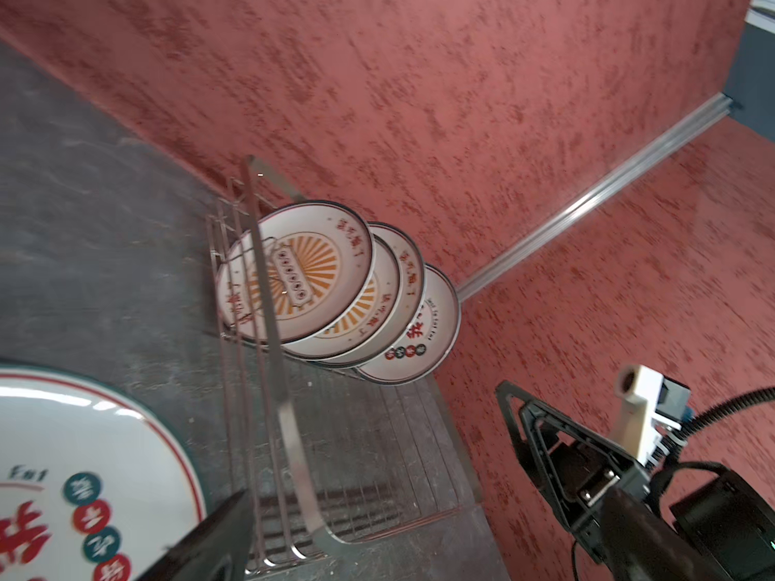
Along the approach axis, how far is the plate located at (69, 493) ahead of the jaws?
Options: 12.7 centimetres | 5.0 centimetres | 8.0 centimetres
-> 8.0 centimetres
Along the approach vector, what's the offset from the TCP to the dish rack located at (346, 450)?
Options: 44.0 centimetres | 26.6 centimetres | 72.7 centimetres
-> 26.6 centimetres
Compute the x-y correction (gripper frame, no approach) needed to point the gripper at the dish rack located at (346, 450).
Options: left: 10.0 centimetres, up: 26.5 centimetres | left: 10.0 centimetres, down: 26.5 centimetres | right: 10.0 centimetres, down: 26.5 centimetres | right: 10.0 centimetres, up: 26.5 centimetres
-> left: 10.0 centimetres, down: 26.5 centimetres
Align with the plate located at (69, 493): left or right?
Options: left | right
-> left
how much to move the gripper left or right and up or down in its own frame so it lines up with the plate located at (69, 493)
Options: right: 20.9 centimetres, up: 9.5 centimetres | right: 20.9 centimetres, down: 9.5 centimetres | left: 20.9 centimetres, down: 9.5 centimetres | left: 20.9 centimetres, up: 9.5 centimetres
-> left: 20.9 centimetres, down: 9.5 centimetres
